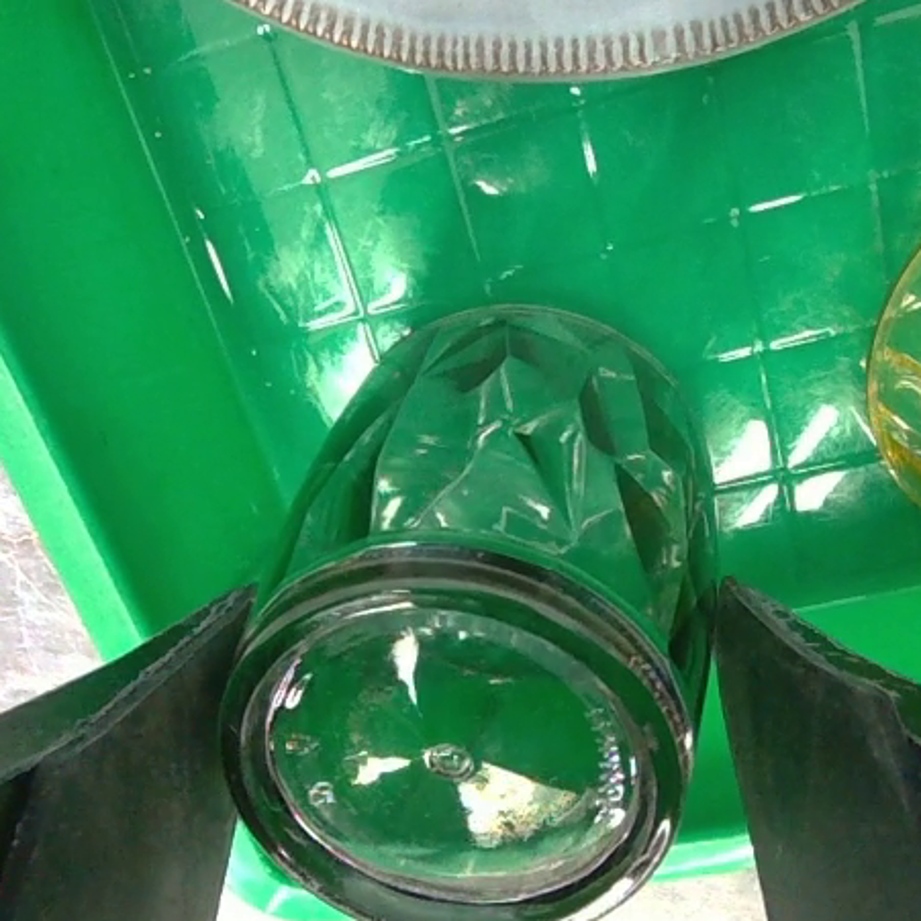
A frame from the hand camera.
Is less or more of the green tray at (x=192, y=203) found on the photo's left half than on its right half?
More.
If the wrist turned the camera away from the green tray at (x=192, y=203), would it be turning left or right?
Right.
